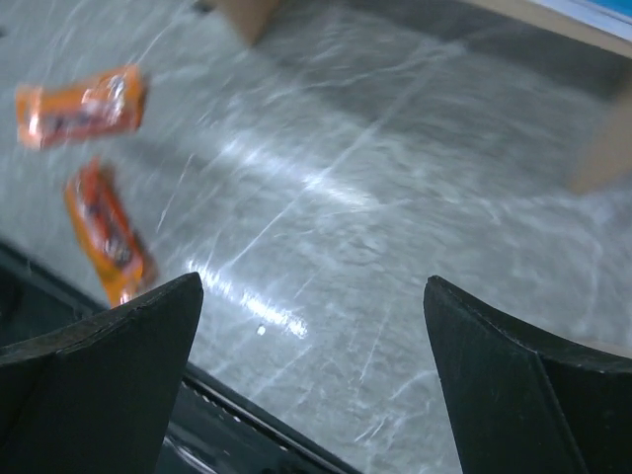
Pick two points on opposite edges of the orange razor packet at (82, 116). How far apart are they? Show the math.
Real size ≈ 6.8 cm
Edge pixels: (76, 83), (87, 138)
Size in the image = √((87 - 76)² + (138 - 83)²) = 56 px
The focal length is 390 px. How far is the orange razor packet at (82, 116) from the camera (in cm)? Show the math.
Depth = focal length · real size / size in the image = 390 · 6.8 / 56 = 47.4 cm
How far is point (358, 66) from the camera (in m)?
0.423
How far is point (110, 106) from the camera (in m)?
0.478
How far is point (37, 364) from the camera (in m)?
0.067
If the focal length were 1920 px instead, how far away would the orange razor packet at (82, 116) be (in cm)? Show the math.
Depth = focal length · real size / size in the image = 1920 · 6.8 / 56 = 233.1 cm
